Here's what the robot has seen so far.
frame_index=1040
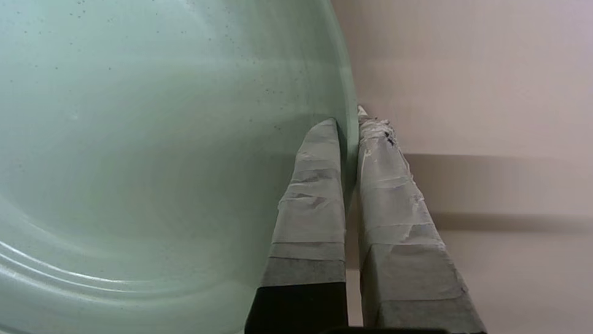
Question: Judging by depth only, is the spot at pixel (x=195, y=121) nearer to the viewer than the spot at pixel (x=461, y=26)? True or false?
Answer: False

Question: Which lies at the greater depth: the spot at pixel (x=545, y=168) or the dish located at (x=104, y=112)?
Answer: The farther one is the dish located at (x=104, y=112).

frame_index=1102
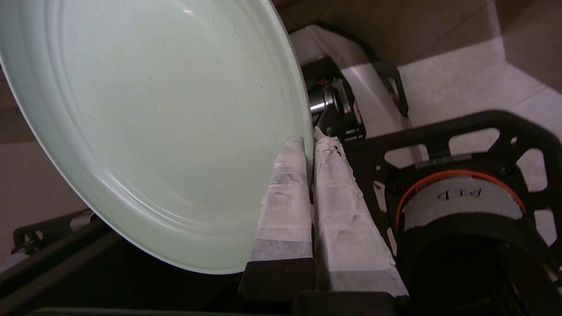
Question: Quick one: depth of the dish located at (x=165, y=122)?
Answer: Estimated at 7.7 inches.

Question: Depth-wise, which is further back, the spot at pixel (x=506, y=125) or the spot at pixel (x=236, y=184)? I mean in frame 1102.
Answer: The spot at pixel (x=506, y=125).

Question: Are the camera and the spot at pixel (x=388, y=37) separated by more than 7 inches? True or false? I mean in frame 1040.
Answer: False

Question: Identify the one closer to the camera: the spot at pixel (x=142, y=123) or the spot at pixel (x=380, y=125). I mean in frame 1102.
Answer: Closer: the spot at pixel (x=142, y=123)

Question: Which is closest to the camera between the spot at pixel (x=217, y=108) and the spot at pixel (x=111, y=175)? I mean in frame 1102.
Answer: Going with the spot at pixel (x=217, y=108).

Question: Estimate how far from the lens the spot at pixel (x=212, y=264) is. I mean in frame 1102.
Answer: Approximately 7.6 inches.

